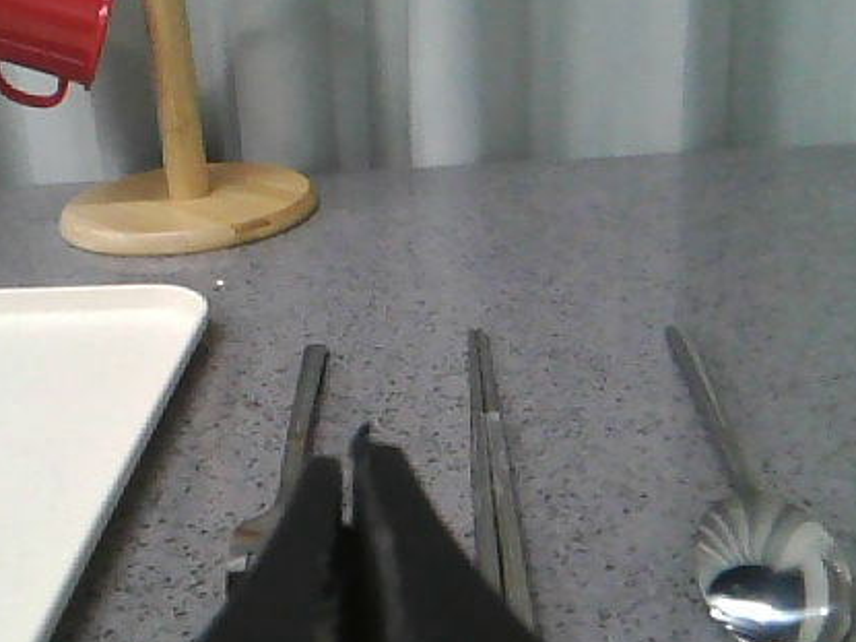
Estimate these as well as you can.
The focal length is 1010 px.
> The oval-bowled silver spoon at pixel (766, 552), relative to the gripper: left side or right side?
right
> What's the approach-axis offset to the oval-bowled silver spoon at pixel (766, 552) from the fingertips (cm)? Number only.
12.1
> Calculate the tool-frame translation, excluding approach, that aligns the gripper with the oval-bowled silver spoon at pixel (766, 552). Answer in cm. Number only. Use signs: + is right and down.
[10.6, 9.4]
